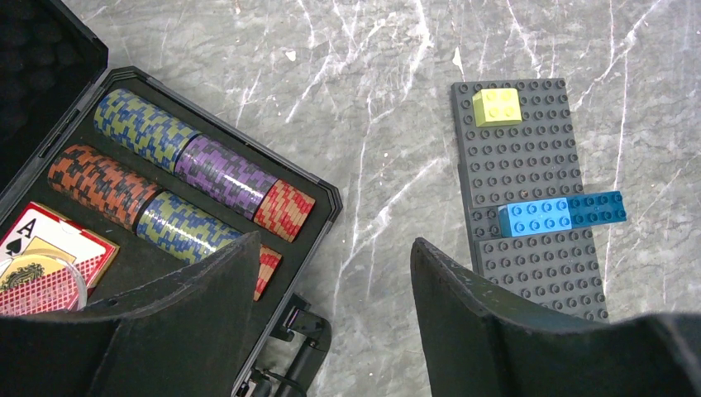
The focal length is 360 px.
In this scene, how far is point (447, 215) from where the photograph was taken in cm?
36.1

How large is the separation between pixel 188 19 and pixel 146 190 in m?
0.188

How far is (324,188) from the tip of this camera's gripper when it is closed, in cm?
14.4

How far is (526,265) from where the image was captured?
34.7cm

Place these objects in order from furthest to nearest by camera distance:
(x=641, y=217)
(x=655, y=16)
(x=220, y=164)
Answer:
(x=655, y=16)
(x=641, y=217)
(x=220, y=164)

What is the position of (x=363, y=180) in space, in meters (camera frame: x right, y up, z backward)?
(0.013, 0.020, -0.350)

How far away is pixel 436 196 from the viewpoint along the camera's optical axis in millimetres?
361

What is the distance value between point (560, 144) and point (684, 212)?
19.0cm

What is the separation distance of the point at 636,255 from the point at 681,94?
0.211m

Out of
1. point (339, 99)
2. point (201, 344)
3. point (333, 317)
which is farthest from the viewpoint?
point (339, 99)

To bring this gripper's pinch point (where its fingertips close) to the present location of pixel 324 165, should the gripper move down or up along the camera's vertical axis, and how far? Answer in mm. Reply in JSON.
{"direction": "up", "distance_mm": 52}

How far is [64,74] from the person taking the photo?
0.255m

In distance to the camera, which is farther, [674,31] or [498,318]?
[674,31]

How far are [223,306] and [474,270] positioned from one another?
11.81 inches

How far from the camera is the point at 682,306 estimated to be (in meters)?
0.395

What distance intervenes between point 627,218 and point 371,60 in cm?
33.4

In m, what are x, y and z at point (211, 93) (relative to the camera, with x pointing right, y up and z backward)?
(-0.131, 0.101, -0.336)

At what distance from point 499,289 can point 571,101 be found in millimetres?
403

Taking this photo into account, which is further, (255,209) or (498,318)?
(255,209)

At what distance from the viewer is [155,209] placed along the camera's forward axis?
250 millimetres

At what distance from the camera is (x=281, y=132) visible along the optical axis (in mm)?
343

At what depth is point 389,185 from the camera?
0.354 metres

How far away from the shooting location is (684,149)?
16.60 inches

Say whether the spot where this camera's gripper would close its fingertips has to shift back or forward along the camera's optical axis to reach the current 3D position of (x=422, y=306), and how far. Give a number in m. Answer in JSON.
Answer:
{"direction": "back", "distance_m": 0.025}

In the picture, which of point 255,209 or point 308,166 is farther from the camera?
point 308,166

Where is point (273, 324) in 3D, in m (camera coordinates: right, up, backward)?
(-0.058, -0.094, -0.270)

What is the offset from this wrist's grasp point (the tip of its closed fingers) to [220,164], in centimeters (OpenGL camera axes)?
(-8.9, 4.4, -11.3)
